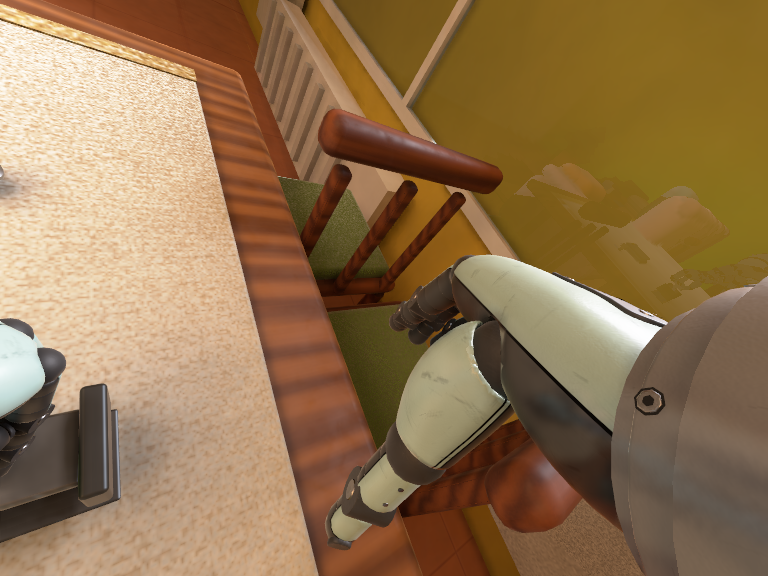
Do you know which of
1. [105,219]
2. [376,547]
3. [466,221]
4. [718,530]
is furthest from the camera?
[466,221]

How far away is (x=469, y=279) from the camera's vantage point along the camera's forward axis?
113mm

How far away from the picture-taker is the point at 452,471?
0.530m

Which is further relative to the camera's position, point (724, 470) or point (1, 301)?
point (1, 301)

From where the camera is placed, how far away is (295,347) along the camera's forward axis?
38.7 cm

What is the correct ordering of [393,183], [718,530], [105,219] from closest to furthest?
1. [718,530]
2. [105,219]
3. [393,183]

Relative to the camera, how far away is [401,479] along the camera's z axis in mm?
105

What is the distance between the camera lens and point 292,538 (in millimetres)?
269

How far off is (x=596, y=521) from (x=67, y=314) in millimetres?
974

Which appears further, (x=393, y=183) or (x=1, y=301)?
(x=393, y=183)

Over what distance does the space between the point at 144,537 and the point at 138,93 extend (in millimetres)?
581

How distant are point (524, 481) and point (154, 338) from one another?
0.346 m

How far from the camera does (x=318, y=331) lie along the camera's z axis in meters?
0.417

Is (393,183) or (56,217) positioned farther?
(393,183)

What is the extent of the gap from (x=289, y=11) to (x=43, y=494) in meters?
2.305

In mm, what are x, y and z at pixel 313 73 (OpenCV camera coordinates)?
(-343, -1042, 1525)

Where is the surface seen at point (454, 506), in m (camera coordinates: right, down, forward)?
(0.076, 0.235, 0.337)

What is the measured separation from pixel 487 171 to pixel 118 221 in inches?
23.31

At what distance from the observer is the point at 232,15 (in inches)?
105.42

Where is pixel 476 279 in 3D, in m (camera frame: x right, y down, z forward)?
(0.032, -0.003, 0.109)

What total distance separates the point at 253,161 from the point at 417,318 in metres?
0.502

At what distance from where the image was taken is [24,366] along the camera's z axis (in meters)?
0.135

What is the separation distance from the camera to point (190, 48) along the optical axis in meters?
2.043
